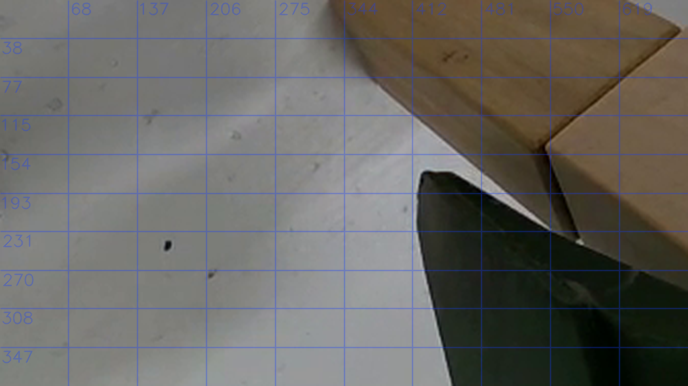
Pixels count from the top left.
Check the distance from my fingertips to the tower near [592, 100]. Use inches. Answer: 2.7 inches.
